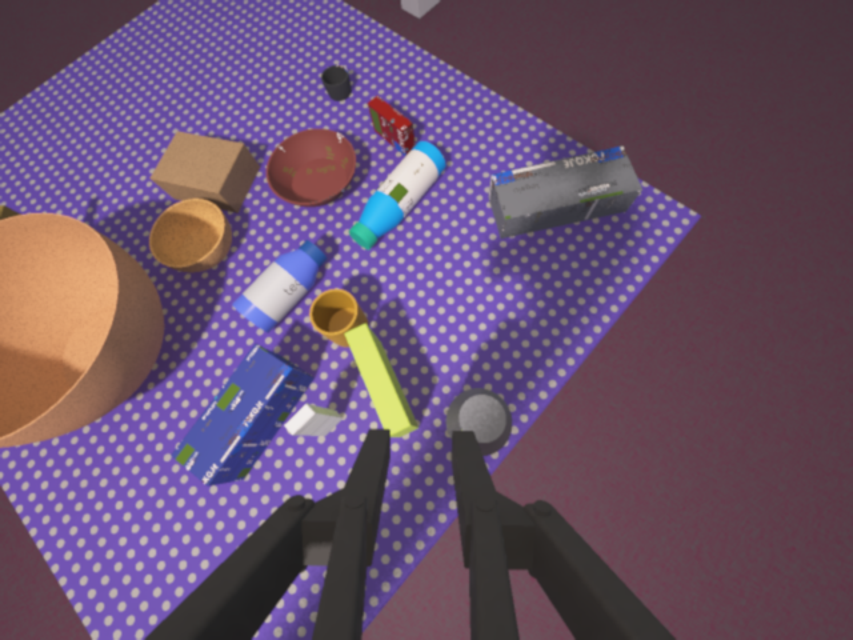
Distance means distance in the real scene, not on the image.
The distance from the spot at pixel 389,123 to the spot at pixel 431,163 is 7.4 cm.
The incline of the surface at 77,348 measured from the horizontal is 0 degrees.
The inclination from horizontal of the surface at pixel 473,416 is 0 degrees.
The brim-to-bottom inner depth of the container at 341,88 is 2.3 cm.
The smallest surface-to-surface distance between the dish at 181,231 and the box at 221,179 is 1.0 cm.
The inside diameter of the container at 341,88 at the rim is 3.2 cm.
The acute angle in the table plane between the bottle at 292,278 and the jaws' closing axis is 52 degrees.
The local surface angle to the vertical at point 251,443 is 0 degrees.
